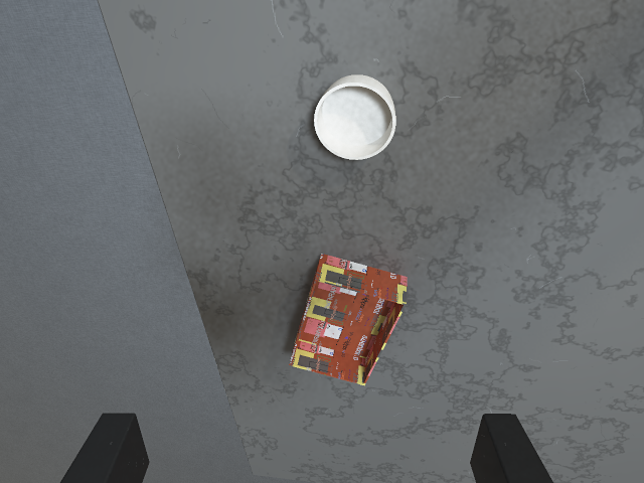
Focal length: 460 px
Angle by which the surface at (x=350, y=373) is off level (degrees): 90
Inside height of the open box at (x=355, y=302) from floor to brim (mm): 30
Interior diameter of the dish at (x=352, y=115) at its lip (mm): 47
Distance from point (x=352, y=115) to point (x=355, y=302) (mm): 174
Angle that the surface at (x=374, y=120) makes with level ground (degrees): 0
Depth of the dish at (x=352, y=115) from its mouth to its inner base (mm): 14
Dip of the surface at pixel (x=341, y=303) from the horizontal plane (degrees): 0
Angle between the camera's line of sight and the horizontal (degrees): 50
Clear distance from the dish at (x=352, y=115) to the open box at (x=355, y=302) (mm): 101
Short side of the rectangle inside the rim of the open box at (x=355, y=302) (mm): 70
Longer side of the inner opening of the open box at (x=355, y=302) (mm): 113
